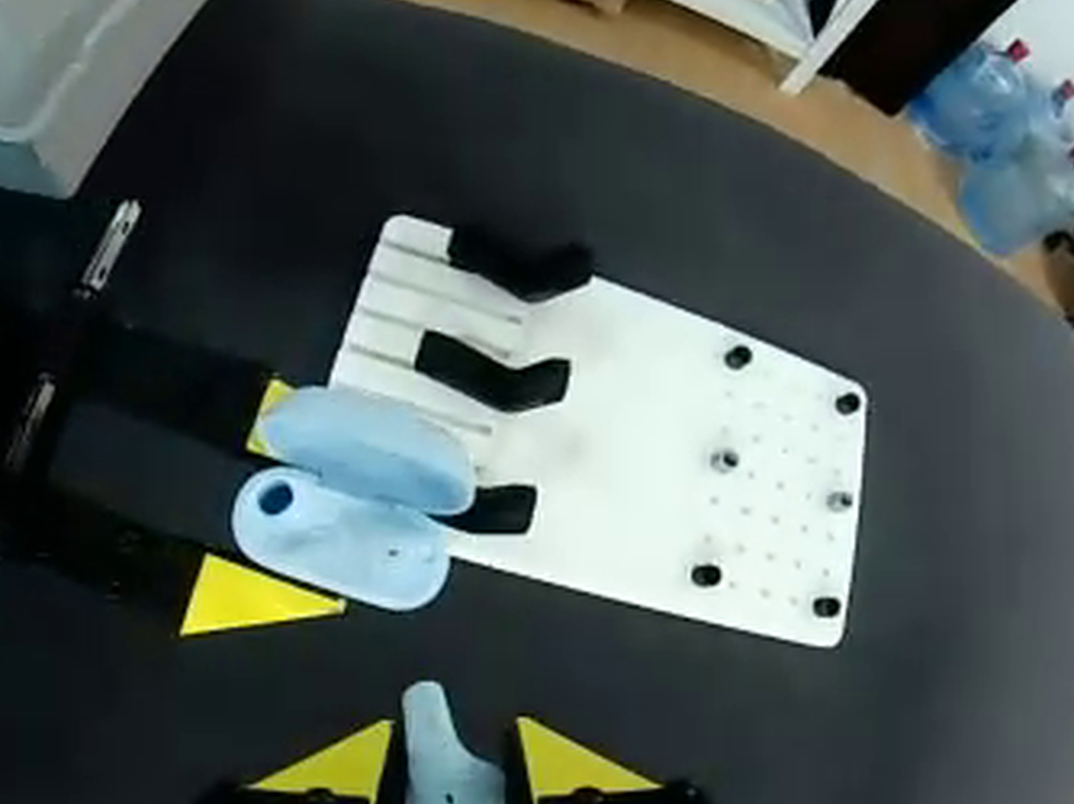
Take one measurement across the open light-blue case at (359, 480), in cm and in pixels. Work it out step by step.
Physical size ≈ 4.3 cm
Opposite edges: (325, 587), (385, 401)
Size in pixels = √((385 − 325)² + (587 − 401)²) = 195 px
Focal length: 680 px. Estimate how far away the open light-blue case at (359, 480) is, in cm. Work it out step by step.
Distance from the camera = focal length × physical size ÷ size in pixels = 680 × 4.3 ÷ 195 = 15.0 cm
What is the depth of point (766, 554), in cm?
33.3
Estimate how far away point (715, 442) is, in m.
0.339
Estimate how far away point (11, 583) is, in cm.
26.9
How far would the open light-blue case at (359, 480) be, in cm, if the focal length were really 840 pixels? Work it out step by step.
Distance from the camera = focal length × physical size ÷ size in pixels = 840 × 4.3 ÷ 195 = 18.5 cm
